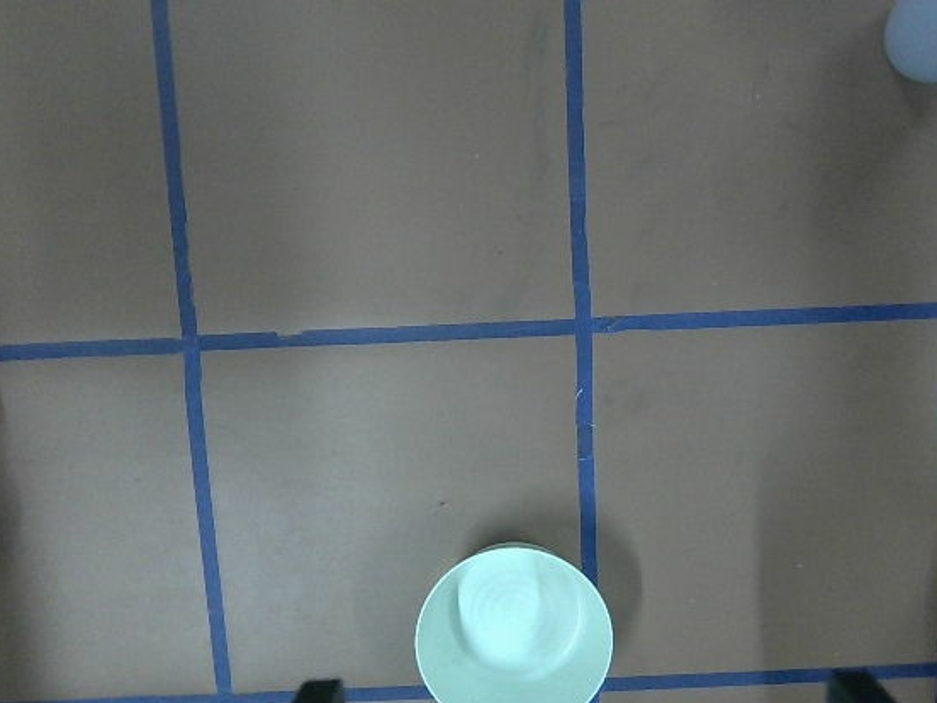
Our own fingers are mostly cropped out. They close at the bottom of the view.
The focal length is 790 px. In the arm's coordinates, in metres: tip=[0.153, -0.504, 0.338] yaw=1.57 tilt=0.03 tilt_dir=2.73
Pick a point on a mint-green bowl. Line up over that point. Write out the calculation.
Mint-green bowl: at (511, 639)
Going straight down, the gripper lands at: (540, 459)
Offset right in the image ≈ -0.021 m
Offset up in the image ≈ -0.121 m
Image right, in the arm's axes = (cos(yaw), sin(yaw)) = (cos(1.57), sin(1.57)) = (0.001, 1.000)
Image up, in the arm's axes = (-sin(yaw), cos(yaw)) = (-1.000, 0.001)
Move = offset right · image right + offset up · image up = -0.021 · (0.001, 1.000) + (-0.121) · (-1.000, 0.001) = (0.121, -0.021) m
Target = tip + move = (0.153, -0.504) + (0.121, -0.021) = (0.274, -0.525) m
Length of the move = √(0.121² + (-0.021)²) = 0.123 m
Lined up before the move (within 0.02 m)? 0.123 ≥ 0.02, so no
